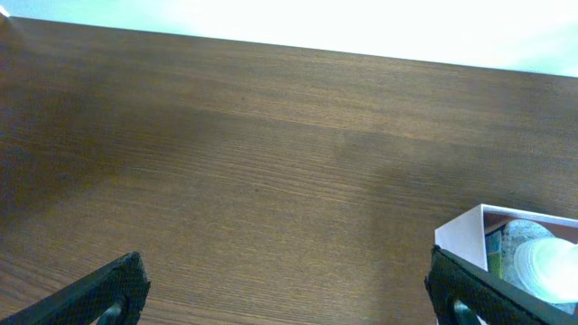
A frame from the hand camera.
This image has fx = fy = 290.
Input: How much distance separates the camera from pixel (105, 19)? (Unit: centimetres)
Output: 50.5 centimetres
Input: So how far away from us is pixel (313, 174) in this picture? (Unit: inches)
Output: 14.7 inches
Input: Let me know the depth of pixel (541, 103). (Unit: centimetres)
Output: 41.8 centimetres
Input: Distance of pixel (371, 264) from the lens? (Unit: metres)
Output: 0.321 metres
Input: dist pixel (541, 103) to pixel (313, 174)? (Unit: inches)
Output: 13.8 inches
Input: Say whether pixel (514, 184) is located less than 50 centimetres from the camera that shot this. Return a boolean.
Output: True
